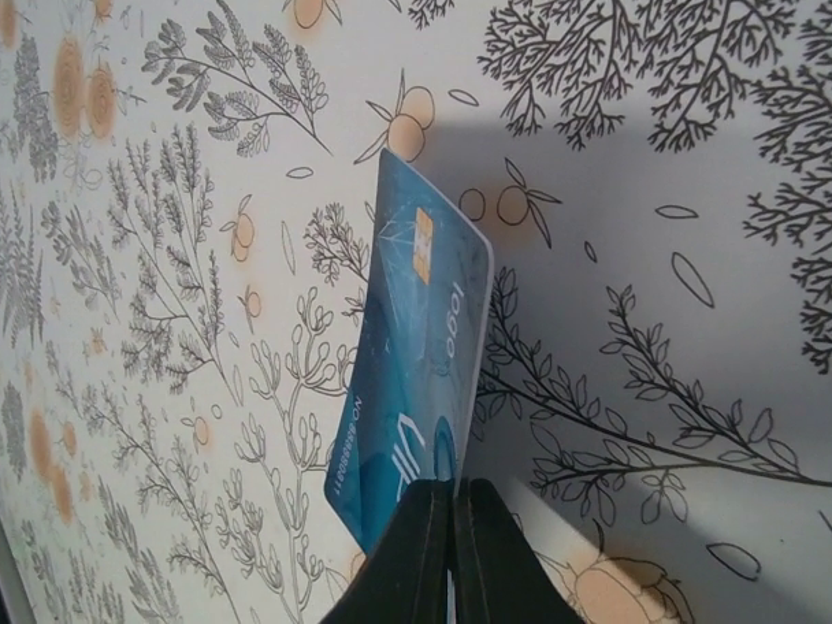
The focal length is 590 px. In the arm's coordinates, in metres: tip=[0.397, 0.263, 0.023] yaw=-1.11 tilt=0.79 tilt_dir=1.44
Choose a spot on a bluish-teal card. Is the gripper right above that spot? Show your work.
Bluish-teal card: pixel (403, 435)
Going straight down, the gripper lands at: (509, 486)
Offset right in the picture ≈ -0.017 m
Offset up in the picture ≈ 0.008 m
Picture right, in the arm's axes = (cos(yaw), sin(yaw)) = (cos(-1.11), sin(-1.11)) = (0.445, -0.896)
Picture up, in the arm's axes = (-sin(yaw), cos(yaw)) = (0.896, 0.445)
Move = offset right × picture right + offset up × picture up = -0.017 × (0.445, -0.896) + 0.008 × (0.896, 0.445) = (0.000, 0.019) m
New position = tip + move = (0.397, 0.263) + (0.000, 0.019) = (0.397, 0.282) m
Distance to move = √(0.000² + 0.019²) = 0.019 m
Lined up (within 0.02 m)? 0.019 < 0.02, so yes
